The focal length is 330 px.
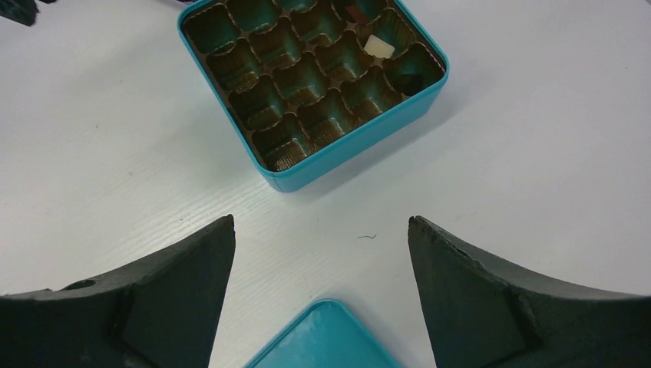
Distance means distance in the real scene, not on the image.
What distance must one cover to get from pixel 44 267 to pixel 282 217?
22.0 cm

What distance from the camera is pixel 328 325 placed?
0.916 feet

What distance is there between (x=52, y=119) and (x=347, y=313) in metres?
0.347

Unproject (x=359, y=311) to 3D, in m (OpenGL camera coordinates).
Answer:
(0.031, -0.109, -0.284)

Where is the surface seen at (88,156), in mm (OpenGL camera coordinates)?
(-231, 29, -323)

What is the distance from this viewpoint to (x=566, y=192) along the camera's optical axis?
1.009 feet

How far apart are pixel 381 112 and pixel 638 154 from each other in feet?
0.818

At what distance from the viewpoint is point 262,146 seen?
0.298 m

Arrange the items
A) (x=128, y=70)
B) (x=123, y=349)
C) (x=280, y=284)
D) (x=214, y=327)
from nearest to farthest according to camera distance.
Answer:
(x=123, y=349) → (x=214, y=327) → (x=280, y=284) → (x=128, y=70)

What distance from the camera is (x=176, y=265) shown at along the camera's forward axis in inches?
3.55

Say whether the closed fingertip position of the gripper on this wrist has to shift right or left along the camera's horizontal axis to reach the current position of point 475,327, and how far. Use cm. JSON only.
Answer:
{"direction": "right", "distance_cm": 4.0}

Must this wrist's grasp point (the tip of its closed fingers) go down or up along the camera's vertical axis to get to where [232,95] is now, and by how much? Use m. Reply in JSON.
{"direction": "up", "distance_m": 0.094}

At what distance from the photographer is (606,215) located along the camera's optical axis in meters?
0.302

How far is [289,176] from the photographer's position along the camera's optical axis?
0.262 m

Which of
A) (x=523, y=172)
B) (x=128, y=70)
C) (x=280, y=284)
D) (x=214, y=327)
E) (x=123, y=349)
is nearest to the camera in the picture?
(x=123, y=349)

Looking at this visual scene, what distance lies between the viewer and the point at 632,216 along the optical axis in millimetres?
301

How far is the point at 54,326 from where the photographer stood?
0.166 ft

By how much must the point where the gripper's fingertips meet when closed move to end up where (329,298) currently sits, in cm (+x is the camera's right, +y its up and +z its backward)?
(0.7, -8.2, -13.8)

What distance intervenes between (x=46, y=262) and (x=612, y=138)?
0.547 meters

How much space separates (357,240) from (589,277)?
0.205m

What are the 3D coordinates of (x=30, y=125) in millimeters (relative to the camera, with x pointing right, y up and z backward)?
(-296, 60, -332)

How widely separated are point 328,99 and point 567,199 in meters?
0.240

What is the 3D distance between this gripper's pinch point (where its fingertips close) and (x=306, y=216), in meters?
0.157

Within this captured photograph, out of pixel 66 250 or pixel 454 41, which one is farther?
pixel 454 41

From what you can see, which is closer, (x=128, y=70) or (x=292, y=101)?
(x=292, y=101)

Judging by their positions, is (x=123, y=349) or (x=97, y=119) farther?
(x=97, y=119)

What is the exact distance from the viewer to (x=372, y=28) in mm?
313
